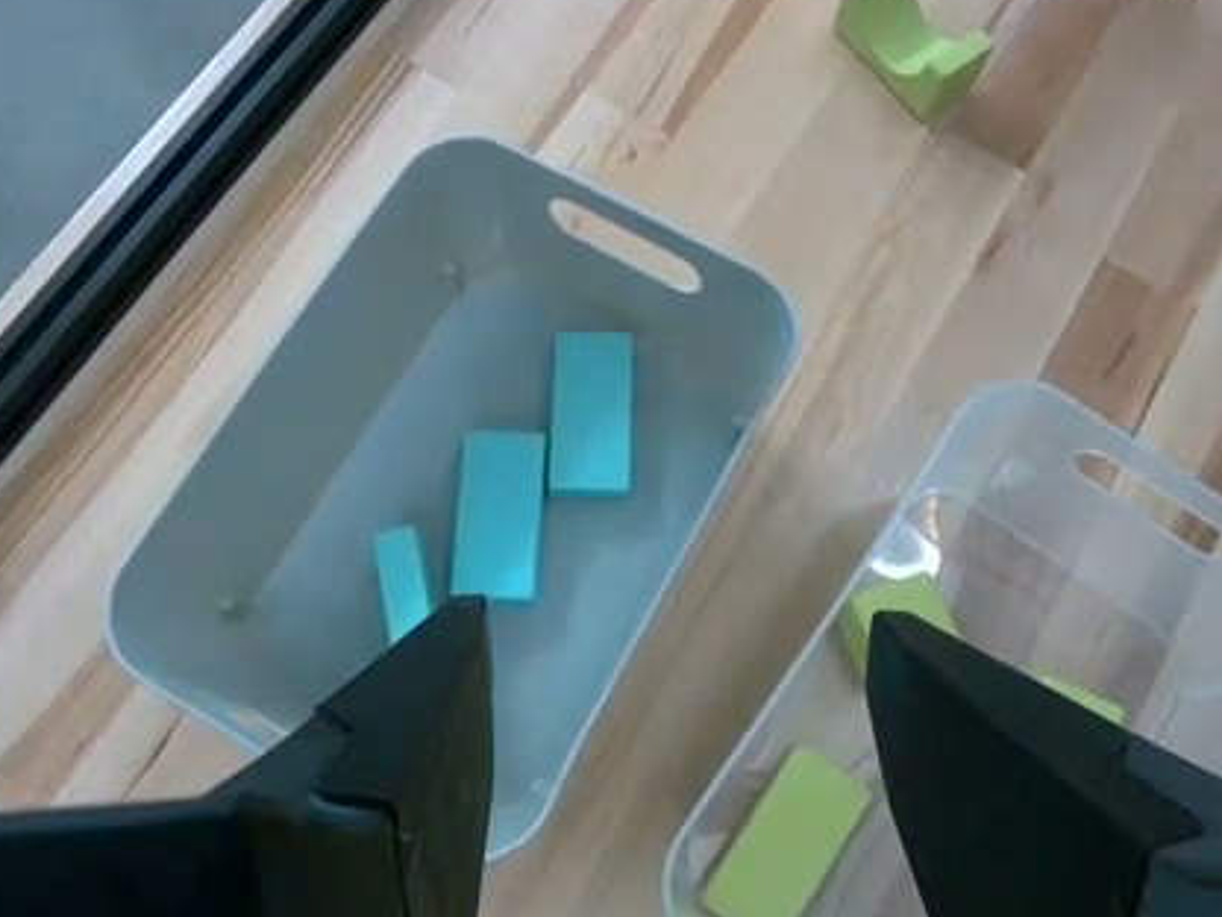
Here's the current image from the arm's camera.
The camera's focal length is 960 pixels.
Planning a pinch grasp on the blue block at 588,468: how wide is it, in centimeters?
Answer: 2.9 centimeters
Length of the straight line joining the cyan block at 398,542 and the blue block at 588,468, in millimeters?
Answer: 72 millimeters
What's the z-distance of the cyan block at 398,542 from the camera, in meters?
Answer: 0.320 meters
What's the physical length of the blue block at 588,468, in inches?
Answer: 2.4 inches
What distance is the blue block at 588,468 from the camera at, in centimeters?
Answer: 34.4 centimeters
